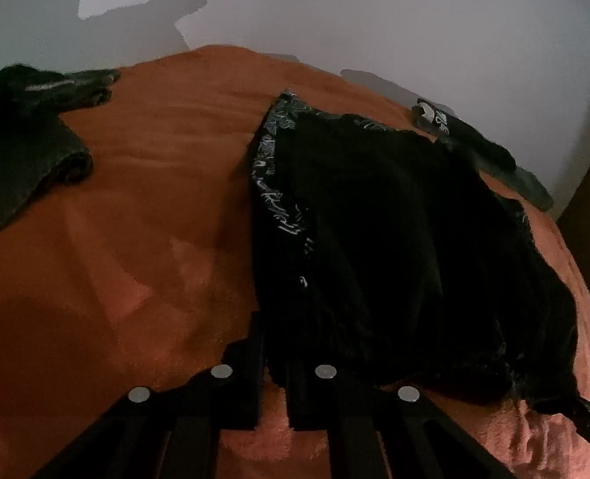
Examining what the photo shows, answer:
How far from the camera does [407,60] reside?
905 mm

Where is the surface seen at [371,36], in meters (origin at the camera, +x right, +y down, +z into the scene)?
(0.354, -0.878, 0.889)

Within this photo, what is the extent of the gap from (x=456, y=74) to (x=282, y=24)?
2.659 feet

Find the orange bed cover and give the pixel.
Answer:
(121, 280)

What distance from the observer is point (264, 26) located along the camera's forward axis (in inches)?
38.52

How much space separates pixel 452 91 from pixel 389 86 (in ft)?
0.97

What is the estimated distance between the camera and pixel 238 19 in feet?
3.07

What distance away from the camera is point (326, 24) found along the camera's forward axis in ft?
2.97

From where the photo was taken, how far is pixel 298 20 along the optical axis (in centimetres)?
92.5

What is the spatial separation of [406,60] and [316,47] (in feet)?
1.32

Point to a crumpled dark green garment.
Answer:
(3, 157)

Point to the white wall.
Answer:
[406, 17]

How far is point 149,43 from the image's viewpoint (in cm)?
63.8

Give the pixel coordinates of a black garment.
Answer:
(406, 236)

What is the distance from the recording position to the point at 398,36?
849mm

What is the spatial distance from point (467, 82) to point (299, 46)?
0.78m

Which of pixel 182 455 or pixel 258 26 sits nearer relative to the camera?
pixel 182 455

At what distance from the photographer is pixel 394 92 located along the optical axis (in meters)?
1.00

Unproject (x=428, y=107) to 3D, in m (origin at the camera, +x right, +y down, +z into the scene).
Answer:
(0.406, -0.394, 0.666)

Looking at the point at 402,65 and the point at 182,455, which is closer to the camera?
the point at 182,455
